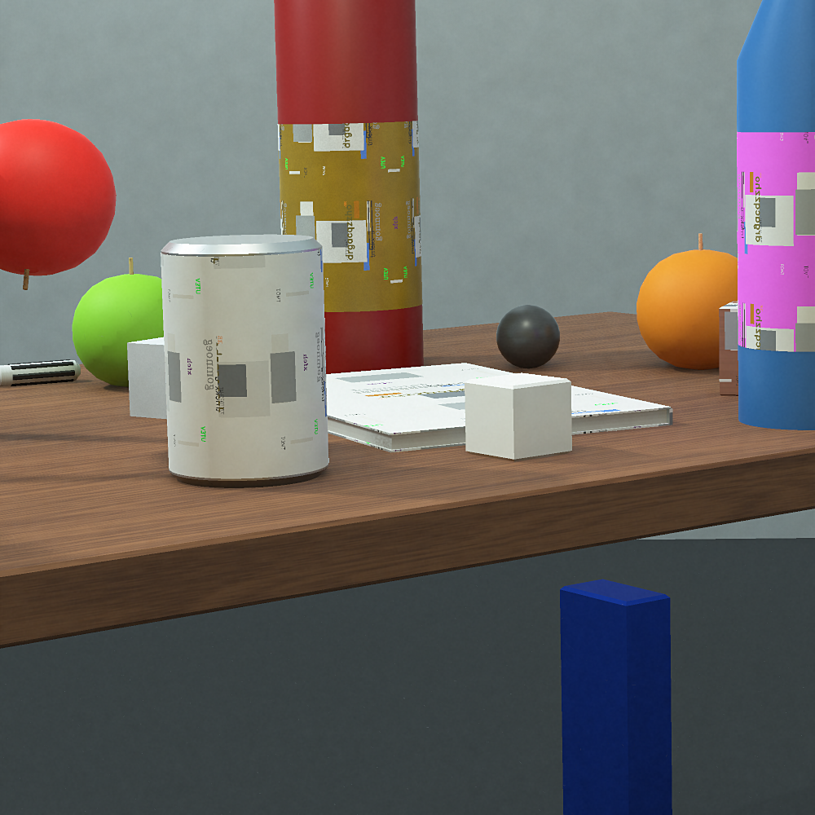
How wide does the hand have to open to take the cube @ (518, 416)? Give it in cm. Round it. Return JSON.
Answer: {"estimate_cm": 5}
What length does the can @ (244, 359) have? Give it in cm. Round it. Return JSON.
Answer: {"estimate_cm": 12}
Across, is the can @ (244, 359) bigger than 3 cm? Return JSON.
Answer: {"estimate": true}
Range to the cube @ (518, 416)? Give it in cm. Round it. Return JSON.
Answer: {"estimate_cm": 113}
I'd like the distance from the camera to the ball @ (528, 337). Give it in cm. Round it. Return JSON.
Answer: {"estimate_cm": 147}
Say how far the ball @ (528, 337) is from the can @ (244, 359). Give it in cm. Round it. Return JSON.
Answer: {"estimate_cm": 43}
